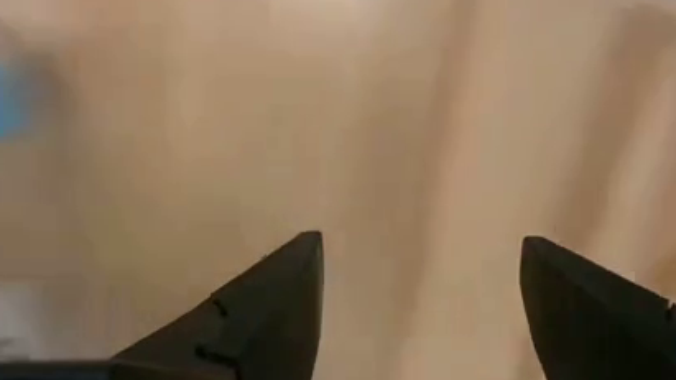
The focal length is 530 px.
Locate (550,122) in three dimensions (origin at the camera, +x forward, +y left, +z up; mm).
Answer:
(177, -73, 23)

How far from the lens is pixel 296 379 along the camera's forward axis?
8.9 cm

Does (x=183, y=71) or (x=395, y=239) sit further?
(x=395, y=239)

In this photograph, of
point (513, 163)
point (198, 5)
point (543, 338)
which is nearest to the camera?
point (543, 338)

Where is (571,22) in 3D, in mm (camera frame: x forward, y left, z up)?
(167, -77, 55)

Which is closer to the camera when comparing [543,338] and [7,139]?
[543,338]

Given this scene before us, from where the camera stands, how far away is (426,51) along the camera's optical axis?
0.160 m

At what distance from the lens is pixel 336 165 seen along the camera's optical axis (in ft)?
0.548

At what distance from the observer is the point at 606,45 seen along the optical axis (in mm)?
172

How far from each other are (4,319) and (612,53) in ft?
0.683

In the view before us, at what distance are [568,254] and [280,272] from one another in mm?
51

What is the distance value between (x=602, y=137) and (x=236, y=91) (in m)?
0.128

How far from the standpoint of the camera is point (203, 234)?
0.166 metres

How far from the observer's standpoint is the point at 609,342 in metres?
0.071

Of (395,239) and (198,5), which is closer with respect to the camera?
(198,5)

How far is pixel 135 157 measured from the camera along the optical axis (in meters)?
0.154

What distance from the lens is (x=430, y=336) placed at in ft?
0.646

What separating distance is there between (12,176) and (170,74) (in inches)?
1.97

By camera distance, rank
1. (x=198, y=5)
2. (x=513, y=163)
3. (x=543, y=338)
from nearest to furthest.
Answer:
(x=543, y=338)
(x=198, y=5)
(x=513, y=163)

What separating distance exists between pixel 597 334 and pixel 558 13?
0.408ft

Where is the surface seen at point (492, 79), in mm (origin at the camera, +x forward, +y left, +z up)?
(168, -50, 36)

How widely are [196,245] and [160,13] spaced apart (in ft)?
0.223

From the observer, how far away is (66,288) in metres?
0.163
